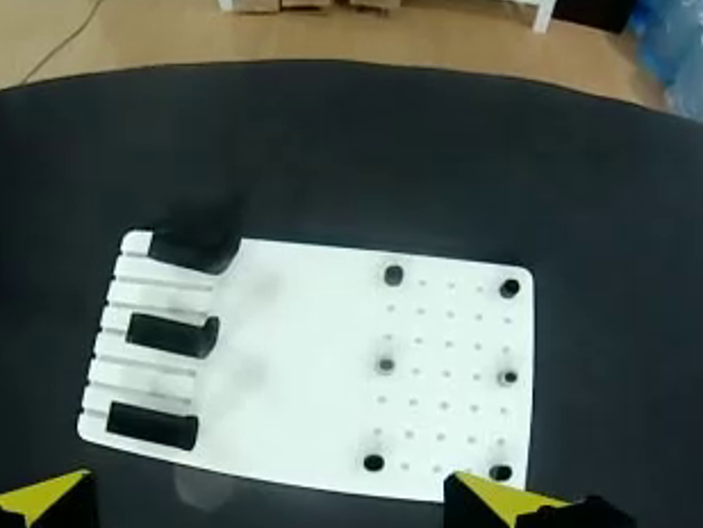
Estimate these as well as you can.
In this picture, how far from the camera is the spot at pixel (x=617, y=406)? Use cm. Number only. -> 29.0
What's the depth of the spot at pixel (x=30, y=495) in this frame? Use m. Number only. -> 0.072
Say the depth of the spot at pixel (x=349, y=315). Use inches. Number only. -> 12.1
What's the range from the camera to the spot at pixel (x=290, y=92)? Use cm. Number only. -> 39.5
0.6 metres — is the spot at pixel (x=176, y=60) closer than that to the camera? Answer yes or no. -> no
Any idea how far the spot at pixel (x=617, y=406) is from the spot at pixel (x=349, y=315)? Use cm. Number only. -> 20.1
